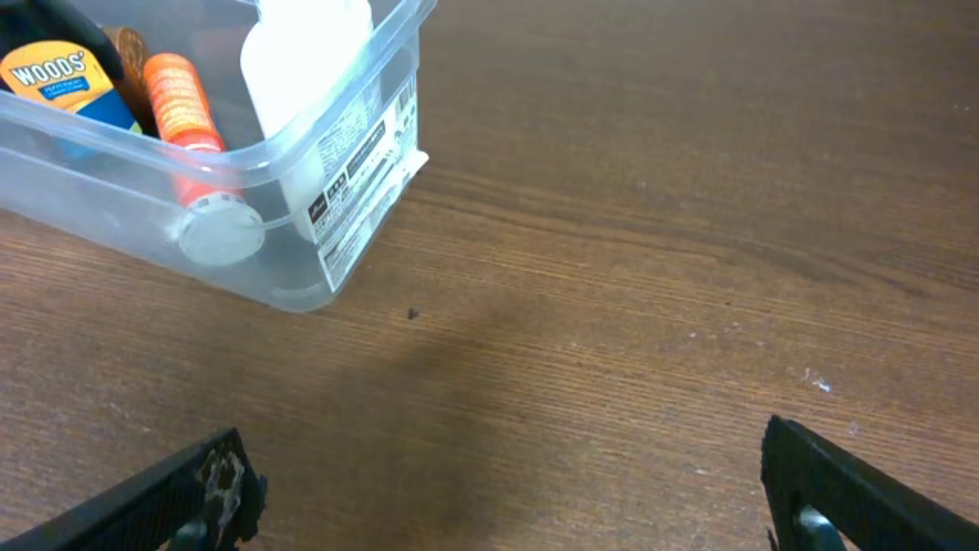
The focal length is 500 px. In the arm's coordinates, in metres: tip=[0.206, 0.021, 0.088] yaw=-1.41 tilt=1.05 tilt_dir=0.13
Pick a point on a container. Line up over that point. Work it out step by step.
Container: at (100, 196)
Where the gripper would land: (469, 534)
Offset right in the picture ≈ -0.144 m
Offset up in the picture ≈ 0.103 m
Picture right, in the arm's axes = (cos(yaw), sin(yaw)) = (cos(-1.41), sin(-1.41)) = (0.160, -0.987)
Picture up, in the arm's axes = (-sin(yaw), cos(yaw)) = (0.987, 0.160)
Move = offset right × picture right + offset up × picture up = -0.144 × (0.160, -0.987) + 0.103 × (0.987, 0.160) = (0.079, 0.159) m
Target = tip + move = (0.206, 0.021) + (0.079, 0.159) = (0.285, 0.180) m
Length of the move = √(0.079² + 0.159²) = 0.178 m
Lined up to begin with (within 0.02 m)? 0.178 ≥ 0.02, so no
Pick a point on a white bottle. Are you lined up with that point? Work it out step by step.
White bottle: at (308, 39)
Where the gripper would land: (469, 534)
Offset right in the picture ≈ -0.061 m
Offset up in the picture ≈ 0.134 m
Picture right, in the arm's axes = (cos(yaw), sin(yaw)) = (cos(-1.41), sin(-1.41)) = (0.160, -0.987)
Picture up, in the arm's axes = (-sin(yaw), cos(yaw)) = (0.987, 0.160)
Move = offset right × picture right + offset up × picture up = -0.061 × (0.160, -0.987) + 0.134 × (0.987, 0.160) = (0.122, 0.082) m
Target = tip + move = (0.206, 0.021) + (0.122, 0.082) = (0.328, 0.103) m
Length of the move = √(0.122² + 0.082²) = 0.147 m
Lined up (within 0.02 m)? 0.147 ≥ 0.02, so no
